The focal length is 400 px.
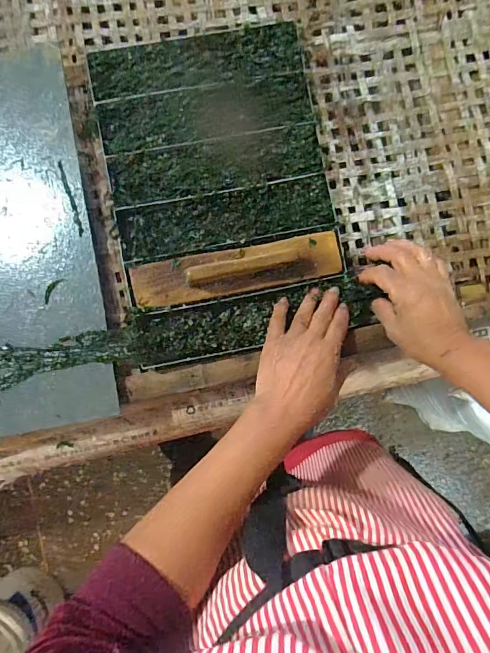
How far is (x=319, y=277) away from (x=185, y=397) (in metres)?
0.220

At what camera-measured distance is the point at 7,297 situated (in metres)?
0.450

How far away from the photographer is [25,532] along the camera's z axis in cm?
131.2

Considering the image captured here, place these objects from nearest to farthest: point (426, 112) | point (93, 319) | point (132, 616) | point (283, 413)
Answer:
point (132, 616) < point (283, 413) < point (93, 319) < point (426, 112)

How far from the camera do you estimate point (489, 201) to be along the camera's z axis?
1.571ft

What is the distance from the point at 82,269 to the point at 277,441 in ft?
0.913

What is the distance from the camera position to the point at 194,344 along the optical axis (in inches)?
17.71

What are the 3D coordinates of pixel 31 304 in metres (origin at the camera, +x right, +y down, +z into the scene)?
(-0.237, -0.024, 0.449)

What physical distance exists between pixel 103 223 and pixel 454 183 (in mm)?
415

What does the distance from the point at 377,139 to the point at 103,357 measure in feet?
1.349

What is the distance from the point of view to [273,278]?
447 millimetres

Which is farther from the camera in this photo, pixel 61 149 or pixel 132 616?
pixel 61 149

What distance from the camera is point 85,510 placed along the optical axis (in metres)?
1.323

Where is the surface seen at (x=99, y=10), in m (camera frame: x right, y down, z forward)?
(-0.177, -0.384, 0.492)

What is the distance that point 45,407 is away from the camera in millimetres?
453

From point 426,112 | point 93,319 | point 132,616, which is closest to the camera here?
point 132,616

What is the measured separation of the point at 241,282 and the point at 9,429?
0.312 m

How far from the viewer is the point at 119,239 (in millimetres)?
450

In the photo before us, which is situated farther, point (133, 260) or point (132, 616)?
point (133, 260)

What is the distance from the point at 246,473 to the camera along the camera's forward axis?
0.349m

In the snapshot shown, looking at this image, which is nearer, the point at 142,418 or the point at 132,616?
the point at 132,616

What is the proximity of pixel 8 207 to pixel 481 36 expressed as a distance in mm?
594

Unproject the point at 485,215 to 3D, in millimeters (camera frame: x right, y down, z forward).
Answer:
(285, -132, 479)
